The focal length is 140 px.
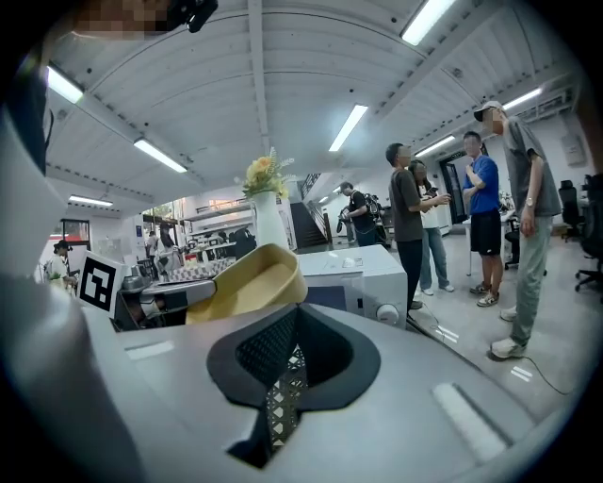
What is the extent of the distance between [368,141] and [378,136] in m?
0.27

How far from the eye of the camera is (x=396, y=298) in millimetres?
218

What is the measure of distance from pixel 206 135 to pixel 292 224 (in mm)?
3945

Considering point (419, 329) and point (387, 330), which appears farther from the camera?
point (419, 329)

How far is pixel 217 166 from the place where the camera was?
2.89 metres

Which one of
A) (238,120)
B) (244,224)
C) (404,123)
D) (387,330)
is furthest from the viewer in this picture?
(244,224)

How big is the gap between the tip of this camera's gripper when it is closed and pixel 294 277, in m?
0.04

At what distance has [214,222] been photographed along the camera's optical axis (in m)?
3.70

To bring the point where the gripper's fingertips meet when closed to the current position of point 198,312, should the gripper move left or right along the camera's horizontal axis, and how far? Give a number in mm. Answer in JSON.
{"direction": "left", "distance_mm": 140}

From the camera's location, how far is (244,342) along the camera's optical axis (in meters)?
0.06

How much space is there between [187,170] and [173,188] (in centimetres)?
159.5

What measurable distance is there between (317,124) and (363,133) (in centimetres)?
100.2

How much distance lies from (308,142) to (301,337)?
3413 mm

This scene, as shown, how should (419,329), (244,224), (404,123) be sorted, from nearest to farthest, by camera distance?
(419,329) → (404,123) → (244,224)

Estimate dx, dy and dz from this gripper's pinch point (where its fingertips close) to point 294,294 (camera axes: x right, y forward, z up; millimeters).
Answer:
(0, 43, -11)

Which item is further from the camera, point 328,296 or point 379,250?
point 379,250

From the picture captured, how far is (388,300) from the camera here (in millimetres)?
223

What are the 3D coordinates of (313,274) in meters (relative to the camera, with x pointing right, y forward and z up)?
(0.028, 0.314, -0.084)

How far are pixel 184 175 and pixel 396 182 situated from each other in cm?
408.0

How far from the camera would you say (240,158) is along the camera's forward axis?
2845mm

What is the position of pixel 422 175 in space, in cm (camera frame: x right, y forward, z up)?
(131.3, 118.9, 65.9)

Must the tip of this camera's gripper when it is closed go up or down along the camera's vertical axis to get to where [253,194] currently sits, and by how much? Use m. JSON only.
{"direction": "up", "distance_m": 0.181}

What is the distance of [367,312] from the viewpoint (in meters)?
0.24

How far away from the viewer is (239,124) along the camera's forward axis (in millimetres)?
1837

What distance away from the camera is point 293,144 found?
2749 millimetres

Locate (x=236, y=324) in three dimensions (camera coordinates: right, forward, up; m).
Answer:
(-0.038, 0.071, -0.051)
